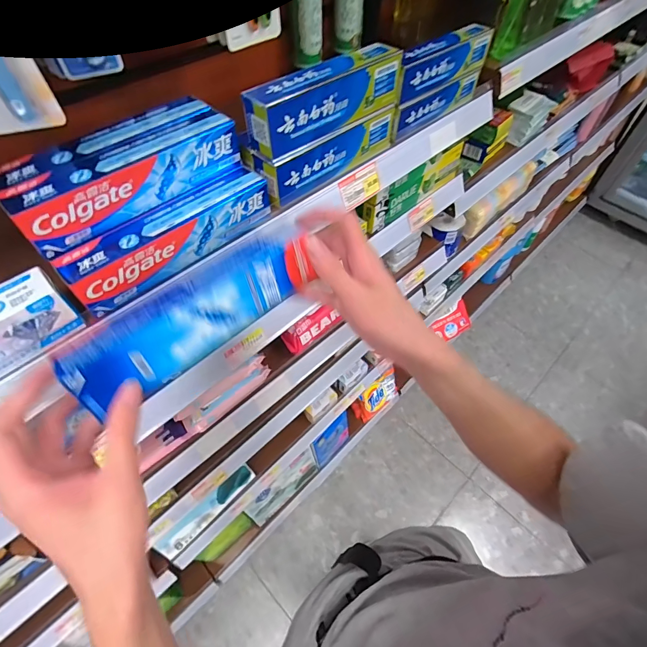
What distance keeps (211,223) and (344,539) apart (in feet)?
4.16

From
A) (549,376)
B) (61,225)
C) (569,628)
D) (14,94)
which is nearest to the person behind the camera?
(569,628)

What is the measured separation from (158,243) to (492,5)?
2.827ft

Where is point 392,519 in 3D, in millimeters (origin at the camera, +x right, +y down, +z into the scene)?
(241, 686, 1291)

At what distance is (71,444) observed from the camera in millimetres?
268

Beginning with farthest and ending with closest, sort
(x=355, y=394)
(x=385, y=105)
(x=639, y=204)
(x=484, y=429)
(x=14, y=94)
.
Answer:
(x=639, y=204) > (x=355, y=394) > (x=385, y=105) > (x=484, y=429) > (x=14, y=94)

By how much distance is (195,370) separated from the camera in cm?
48.5

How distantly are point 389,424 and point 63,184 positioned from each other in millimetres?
1447

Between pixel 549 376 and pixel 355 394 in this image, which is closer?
pixel 355 394

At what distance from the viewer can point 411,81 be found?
456mm

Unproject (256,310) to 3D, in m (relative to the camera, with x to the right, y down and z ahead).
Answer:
(-0.056, -0.011, 0.308)

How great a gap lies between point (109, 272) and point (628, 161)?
91.61 inches

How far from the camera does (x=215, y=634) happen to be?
113.9 centimetres

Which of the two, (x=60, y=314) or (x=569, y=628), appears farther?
(x=60, y=314)

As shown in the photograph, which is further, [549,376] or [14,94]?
[549,376]

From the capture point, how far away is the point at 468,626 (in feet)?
0.95

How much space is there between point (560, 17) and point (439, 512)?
1395 millimetres

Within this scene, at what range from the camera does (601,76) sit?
38.72 inches

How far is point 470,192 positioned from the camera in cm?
82.6

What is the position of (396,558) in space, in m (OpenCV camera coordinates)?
(0.096, 0.310, 0.488)

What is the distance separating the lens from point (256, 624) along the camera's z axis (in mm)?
1173

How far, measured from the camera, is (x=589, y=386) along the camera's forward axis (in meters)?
1.53

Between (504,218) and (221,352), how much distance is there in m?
1.01
